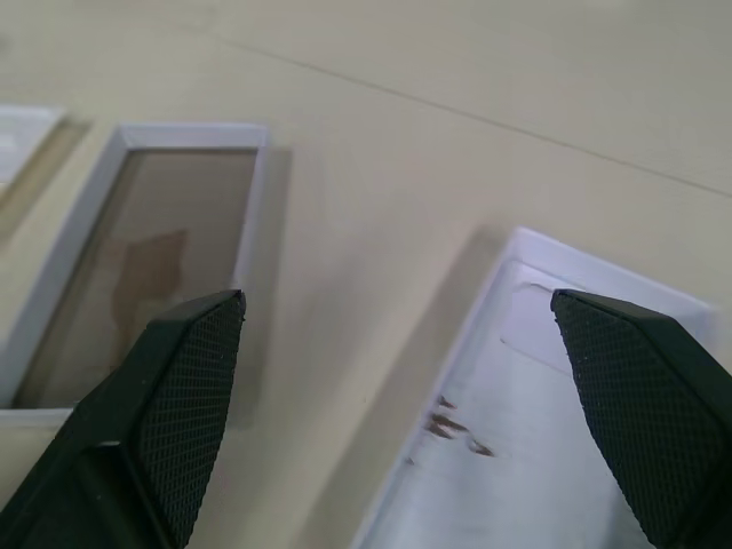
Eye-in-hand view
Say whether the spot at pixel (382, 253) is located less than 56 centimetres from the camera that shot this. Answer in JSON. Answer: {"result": true}
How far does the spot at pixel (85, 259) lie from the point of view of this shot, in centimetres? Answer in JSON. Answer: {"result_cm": 22.0}
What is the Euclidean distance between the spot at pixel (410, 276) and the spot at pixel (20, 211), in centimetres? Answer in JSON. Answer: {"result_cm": 21.5}
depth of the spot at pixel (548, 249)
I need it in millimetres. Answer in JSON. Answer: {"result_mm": 218}
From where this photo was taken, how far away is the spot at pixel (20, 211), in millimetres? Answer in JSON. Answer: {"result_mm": 244}
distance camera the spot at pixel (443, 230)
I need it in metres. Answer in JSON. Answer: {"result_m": 0.235}
